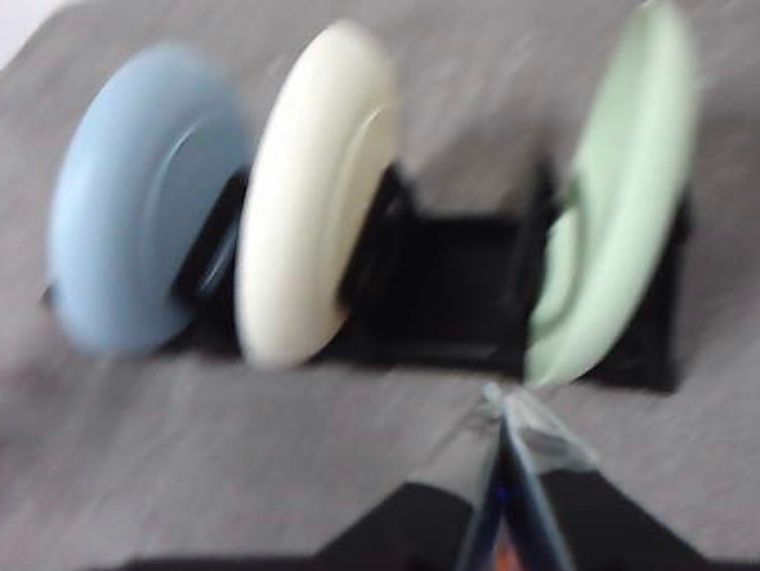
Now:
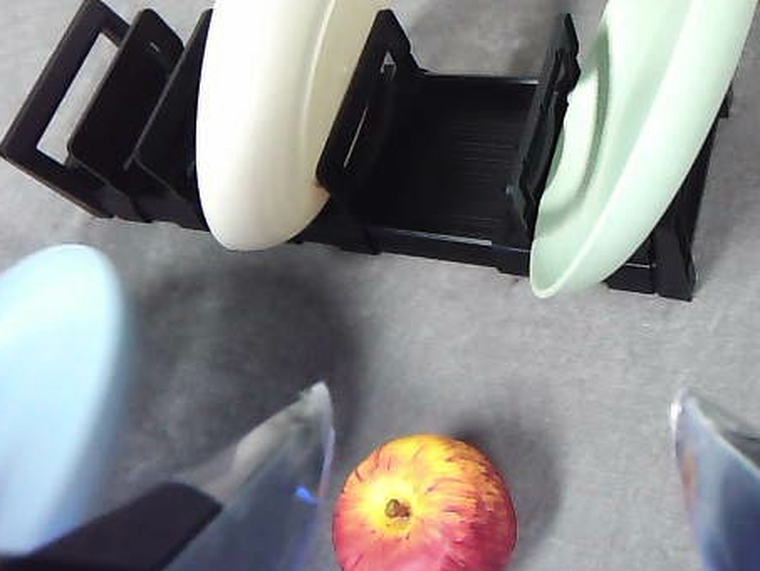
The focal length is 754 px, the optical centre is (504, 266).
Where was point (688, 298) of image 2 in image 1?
[672, 391]
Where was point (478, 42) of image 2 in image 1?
[471, 191]
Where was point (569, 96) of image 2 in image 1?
[552, 228]
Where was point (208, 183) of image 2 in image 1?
[244, 303]
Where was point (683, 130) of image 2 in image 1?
[649, 228]
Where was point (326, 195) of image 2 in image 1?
[344, 316]
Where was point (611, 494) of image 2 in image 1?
out of view
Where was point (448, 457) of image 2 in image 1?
hidden
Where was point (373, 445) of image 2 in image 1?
hidden
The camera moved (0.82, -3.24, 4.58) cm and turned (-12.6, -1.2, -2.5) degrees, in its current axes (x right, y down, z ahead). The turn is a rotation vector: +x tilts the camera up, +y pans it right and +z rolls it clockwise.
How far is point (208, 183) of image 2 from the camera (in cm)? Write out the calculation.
Same point in image 1: (244, 303)
Lens distortion: small
With the camera's turn undone = (244, 303) rotated by (12.6, 1.2, 2.5) degrees = (260, 125)
Shift in y = 125 − 183 = -58 px
Pixels from centre = 125 − 266 = -141 px
Depth = (focal length × move down − pixels from centre × move ahead) / shift = (754 × (-3.24) − (-141) × 4.58) / (-58) = (-2442.96 − (-645.78)) / (-58) = -1797.18 / (-58) = 31.0 cm
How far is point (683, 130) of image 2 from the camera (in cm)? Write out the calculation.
Same point in image 1: (649, 228)
Lens distortion: small
With the camera's turn undone = (649, 228) rotated by (12.6, 1.2, 2.5) degrees = (676, 64)
Shift in y = 64 − 130 = -66 px
Pixels from centre = 64 − 266 = -202 px
Depth = (focal length × move down − pixels from centre × move ahead) / shift = (754 × (-3.24) − (-202) × 4.58) / (-66) = (-2442.96 − (-925.16)) / (-66) = -1517.8 / (-66) = 23.0 cm
